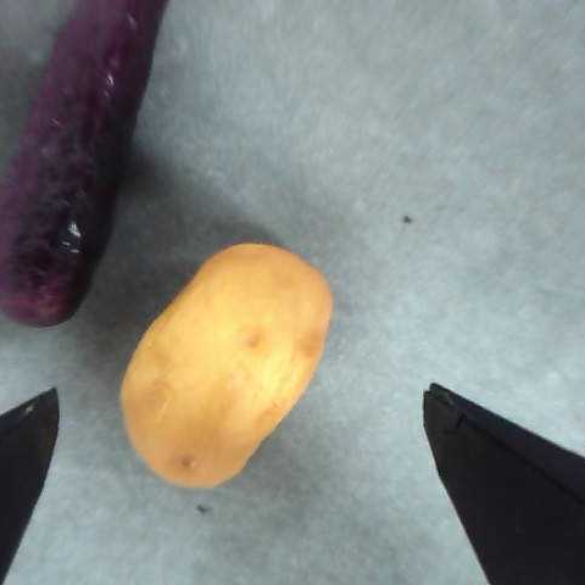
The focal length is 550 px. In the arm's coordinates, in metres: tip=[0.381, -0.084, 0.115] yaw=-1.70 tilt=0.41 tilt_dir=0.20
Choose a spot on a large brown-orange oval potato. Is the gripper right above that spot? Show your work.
Large brown-orange oval potato: pixel (223, 365)
Spot straight below the gripper: (262, 378)
Offset right in the picture ≈ -0.013 m
Offset up in the picture ≈ 0.004 m
Picture right, in the arm's axes = (cos(yaw), sin(yaw)) = (cos(-1.70), sin(-1.70)) = (-0.129, -0.992)
Picture up, in the arm's axes = (-sin(yaw), cos(yaw)) = (0.992, -0.129)
Move = offset right × picture right + offset up × picture up = -0.013 × (-0.129, -0.992) + 0.004 × (0.992, -0.129) = (0.006, 0.012) m
New position = tip + move = (0.381, -0.084) + (0.006, 0.012) = (0.387, -0.072) m
Distance to move = √(0.006² + 0.012²) = 0.013 m
Lined up (within 0.02 m)? 0.013 < 0.02, so yes
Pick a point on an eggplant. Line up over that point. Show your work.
Eggplant: pixel (50, 228)
Spot straight below the gripper: (262, 378)
Offset right in the picture ≈ -0.079 m
Offset up in the picture ≈ 0.052 m
Picture right, in the arm's axes = (cos(yaw), sin(yaw)) = (cos(-1.70), sin(-1.70)) = (-0.129, -0.992)
Picture up, in the arm's axes = (-sin(yaw), cos(yaw)) = (0.992, -0.129)
Move = offset right × picture right + offset up × picture up = -0.079 × (-0.129, -0.992) + 0.052 × (0.992, -0.129) = (0.062, 0.072) m
New position = tip + move = (0.381, -0.084) + (0.062, 0.072) = (0.443, -0.012) m
Distance to move = √(0.062² + 0.072²) = 0.095 m
Lined up before moving (within 0.02 m)? 0.095 ≥ 0.02, so no
